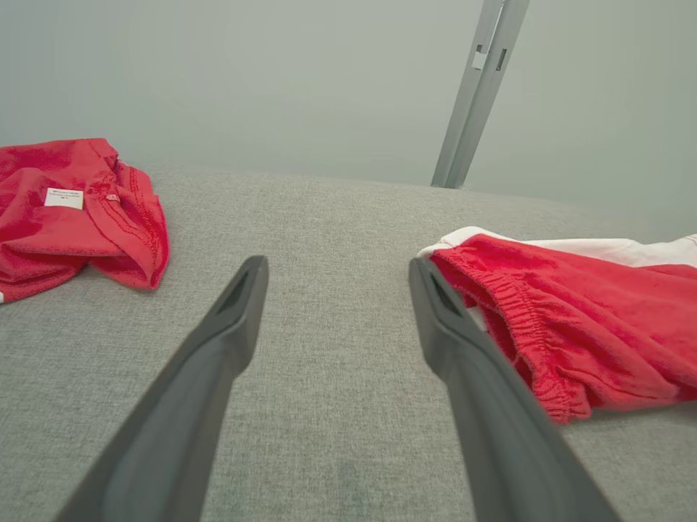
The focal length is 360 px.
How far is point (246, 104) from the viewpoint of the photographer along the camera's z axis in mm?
622

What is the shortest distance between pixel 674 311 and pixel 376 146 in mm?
542

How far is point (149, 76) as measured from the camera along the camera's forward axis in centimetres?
57.8

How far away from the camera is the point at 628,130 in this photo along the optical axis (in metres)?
0.712

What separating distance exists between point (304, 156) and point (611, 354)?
60.5 centimetres

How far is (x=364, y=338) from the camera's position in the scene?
216 millimetres

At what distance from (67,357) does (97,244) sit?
0.070 m

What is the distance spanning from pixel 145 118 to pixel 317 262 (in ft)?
1.864

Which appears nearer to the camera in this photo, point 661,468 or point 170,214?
point 661,468

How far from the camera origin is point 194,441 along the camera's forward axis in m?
0.060

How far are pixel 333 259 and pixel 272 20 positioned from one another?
0.489 meters

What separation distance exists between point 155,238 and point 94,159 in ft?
0.526

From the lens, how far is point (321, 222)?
0.312 metres

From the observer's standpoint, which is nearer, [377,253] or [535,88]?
[377,253]

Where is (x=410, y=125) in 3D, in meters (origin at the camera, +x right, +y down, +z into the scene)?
(0.117, -0.257, 0.671)

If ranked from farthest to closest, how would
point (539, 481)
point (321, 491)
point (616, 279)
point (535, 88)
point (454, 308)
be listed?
point (535, 88) → point (616, 279) → point (321, 491) → point (454, 308) → point (539, 481)

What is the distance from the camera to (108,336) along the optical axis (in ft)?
0.623

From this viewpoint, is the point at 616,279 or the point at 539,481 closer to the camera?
the point at 539,481

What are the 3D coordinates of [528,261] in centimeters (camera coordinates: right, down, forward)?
(12.4, 0.0, 25.2)

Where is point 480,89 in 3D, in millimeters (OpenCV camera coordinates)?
(239, -313, 647)

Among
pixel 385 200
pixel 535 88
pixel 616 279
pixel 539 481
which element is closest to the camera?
pixel 539 481

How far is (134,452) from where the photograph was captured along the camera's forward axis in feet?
0.171

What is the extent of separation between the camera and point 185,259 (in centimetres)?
24.8
